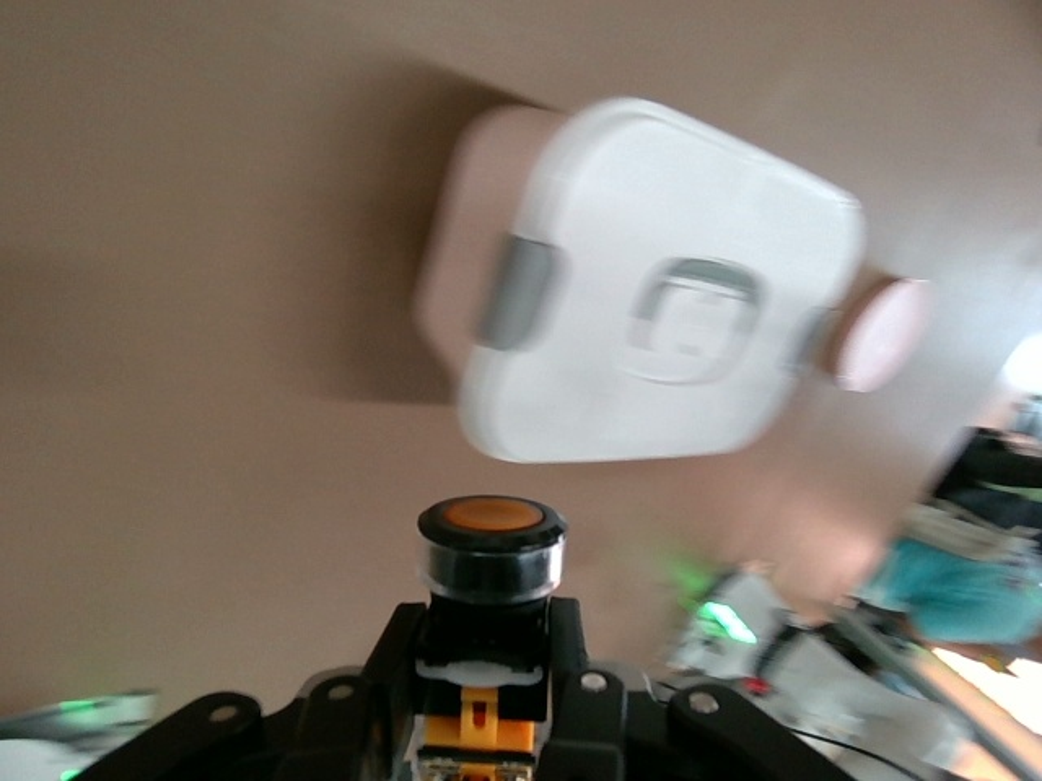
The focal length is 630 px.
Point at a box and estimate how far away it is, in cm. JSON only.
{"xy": [652, 326], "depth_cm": 42.7}
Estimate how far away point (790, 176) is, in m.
0.425
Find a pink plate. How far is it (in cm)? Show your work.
Position in the image: (880, 335)
Endpoints: (848, 389), (903, 278)
Size in the image = √((903 − 848)² + (389 − 278)²) = 124 px
Physical size ≈ 17.8 cm
Depth = focal length × physical size / size in the image = 630 × 17.8 / 124 = 90.4 cm
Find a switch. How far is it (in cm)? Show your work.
Position in the image: (489, 562)
Endpoints: (422, 549), (564, 549)
Size in the image = 564 − 422 = 142 px
Physical size ≈ 3.2 cm
Depth = focal length × physical size / size in the image = 630 × 3.2 / 142 = 14.2 cm
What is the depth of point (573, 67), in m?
0.471
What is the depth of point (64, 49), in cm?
31.6
